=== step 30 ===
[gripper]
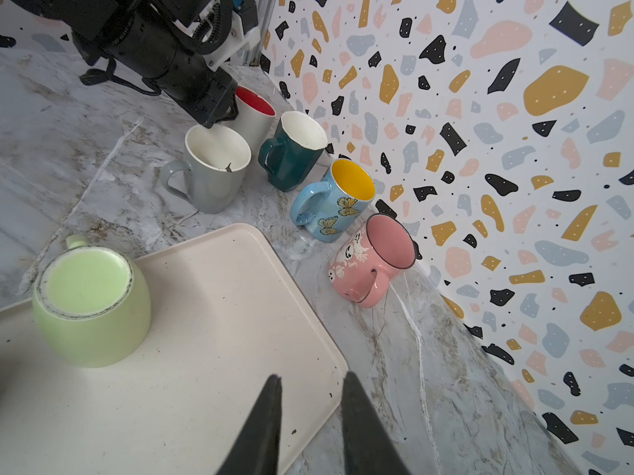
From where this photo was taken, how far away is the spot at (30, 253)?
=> 276 mm
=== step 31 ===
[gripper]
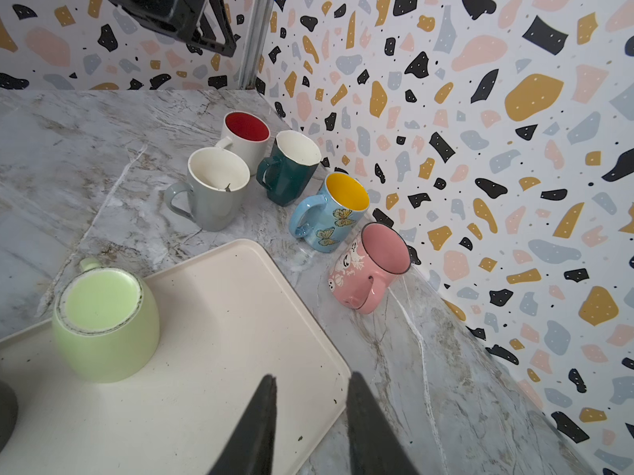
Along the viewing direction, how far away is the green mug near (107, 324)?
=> 210 mm
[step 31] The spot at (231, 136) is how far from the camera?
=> 455 mm
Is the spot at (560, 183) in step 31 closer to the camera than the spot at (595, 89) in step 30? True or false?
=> false
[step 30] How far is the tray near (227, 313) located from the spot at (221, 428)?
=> 113 mm
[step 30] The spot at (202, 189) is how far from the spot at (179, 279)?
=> 110 mm
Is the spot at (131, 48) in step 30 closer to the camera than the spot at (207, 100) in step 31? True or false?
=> true
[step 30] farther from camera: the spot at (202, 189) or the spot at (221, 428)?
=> the spot at (202, 189)
